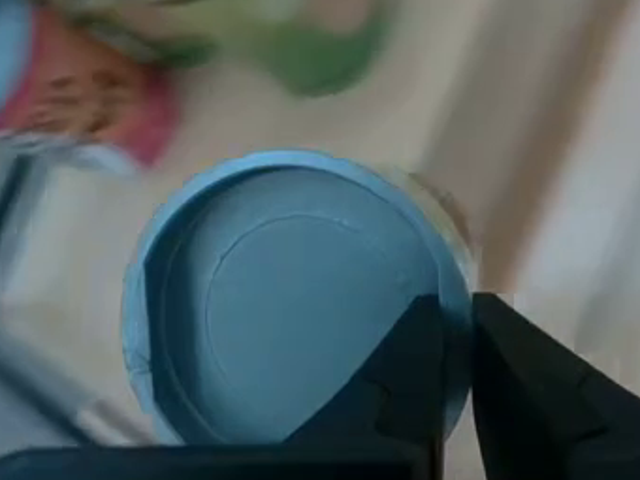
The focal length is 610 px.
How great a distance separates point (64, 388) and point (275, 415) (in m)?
0.237

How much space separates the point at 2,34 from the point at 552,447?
26.6cm

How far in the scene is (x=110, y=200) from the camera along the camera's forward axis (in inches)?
12.54

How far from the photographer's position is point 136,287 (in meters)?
0.117

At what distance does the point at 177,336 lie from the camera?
12.2 cm

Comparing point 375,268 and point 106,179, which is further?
point 106,179

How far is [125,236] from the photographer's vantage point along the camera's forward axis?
0.310 metres

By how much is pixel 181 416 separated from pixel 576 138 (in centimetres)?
31.7

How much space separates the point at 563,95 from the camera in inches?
14.34

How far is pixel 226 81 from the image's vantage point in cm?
29.6

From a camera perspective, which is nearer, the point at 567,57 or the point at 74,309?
the point at 74,309

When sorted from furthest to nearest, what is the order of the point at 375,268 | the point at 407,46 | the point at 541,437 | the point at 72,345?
the point at 72,345, the point at 407,46, the point at 375,268, the point at 541,437

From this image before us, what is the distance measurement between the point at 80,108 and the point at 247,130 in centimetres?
7.0

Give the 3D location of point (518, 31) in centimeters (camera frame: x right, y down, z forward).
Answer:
(13.1, -13.8, 38.4)

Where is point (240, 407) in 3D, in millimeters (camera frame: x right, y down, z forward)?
(-15, 32, 120)

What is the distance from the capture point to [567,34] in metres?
0.368

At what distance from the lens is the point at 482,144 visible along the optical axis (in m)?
0.385

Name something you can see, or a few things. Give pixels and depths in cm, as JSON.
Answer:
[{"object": "can", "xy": [292, 296], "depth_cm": 11.6}]
